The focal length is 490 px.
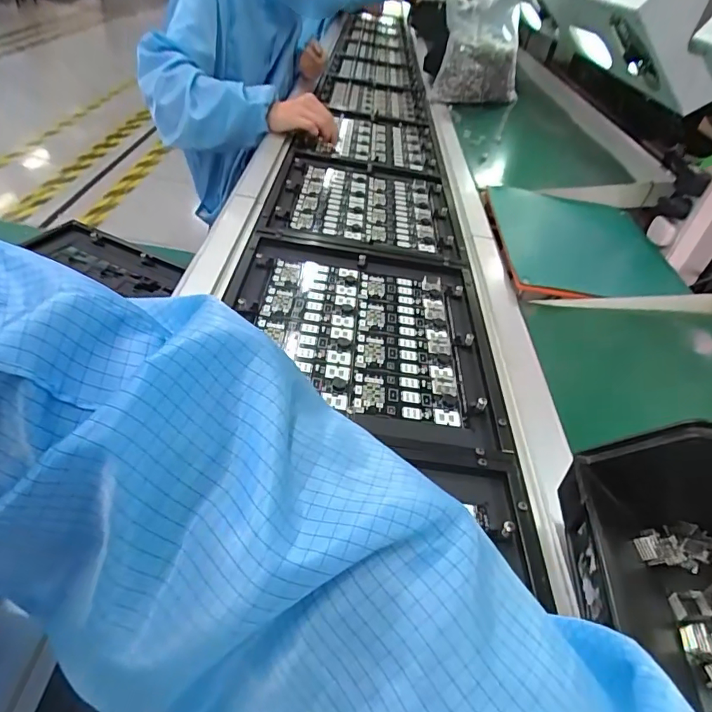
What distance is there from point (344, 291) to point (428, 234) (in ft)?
0.70

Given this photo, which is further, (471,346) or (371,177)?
(371,177)

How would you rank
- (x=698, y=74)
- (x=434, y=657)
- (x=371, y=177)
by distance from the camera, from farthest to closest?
(x=371, y=177) → (x=698, y=74) → (x=434, y=657)

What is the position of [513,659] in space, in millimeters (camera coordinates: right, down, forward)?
(47, 91, 145)

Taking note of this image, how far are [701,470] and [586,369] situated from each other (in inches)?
9.78

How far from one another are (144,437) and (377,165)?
82.2 cm

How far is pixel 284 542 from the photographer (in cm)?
14.2

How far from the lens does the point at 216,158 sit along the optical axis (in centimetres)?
114.7

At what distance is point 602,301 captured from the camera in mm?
586

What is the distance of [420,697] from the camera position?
0.454 feet

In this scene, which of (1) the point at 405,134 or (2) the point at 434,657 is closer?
(2) the point at 434,657

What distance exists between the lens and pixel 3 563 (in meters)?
0.17

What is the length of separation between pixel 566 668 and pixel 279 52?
52.98 inches

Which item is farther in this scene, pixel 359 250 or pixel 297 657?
pixel 359 250

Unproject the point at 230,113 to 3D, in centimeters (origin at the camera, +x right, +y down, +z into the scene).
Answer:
(-23.3, -45.1, 90.7)

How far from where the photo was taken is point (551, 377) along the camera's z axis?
1.827ft

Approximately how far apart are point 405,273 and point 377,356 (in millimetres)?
171

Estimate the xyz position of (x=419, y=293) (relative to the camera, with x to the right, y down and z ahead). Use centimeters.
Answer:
(7.5, -7.4, 57.4)

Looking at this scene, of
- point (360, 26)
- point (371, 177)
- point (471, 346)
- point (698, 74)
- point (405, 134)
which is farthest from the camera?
point (360, 26)

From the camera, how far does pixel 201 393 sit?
0.15m

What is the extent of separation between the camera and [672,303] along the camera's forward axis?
0.58 metres

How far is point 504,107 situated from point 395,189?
0.77m

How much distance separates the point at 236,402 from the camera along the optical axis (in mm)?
164
